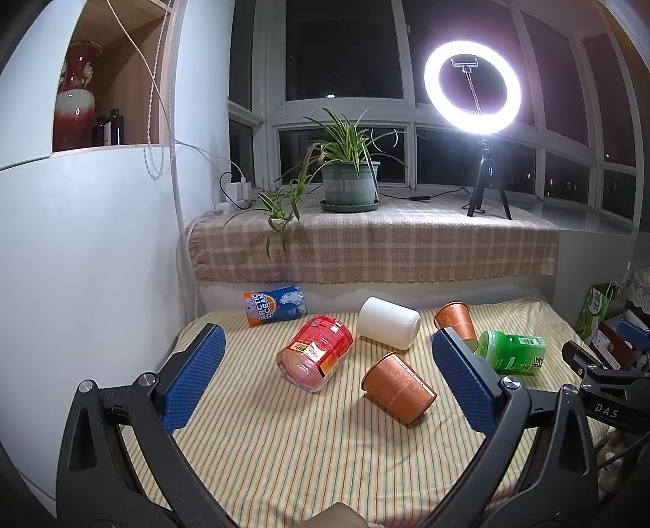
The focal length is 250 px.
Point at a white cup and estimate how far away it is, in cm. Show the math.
Pixel: (389, 327)
Opposite edges: (381, 344), (394, 303)
Span in the image = √((394 − 381)² + (344 − 303)²) = 43 px
True span ≈ 7.1 cm
Distance from the camera = focal length × true span / span in the image = 250 × 7.1 / 43 = 41.3 cm
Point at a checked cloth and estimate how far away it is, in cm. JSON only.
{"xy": [374, 248], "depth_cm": 48.1}
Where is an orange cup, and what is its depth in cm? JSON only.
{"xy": [397, 385], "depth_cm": 25.9}
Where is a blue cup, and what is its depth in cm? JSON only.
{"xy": [274, 305], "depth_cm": 46.8}
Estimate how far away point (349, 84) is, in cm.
98.8
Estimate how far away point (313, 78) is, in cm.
98.9
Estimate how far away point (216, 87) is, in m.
0.562
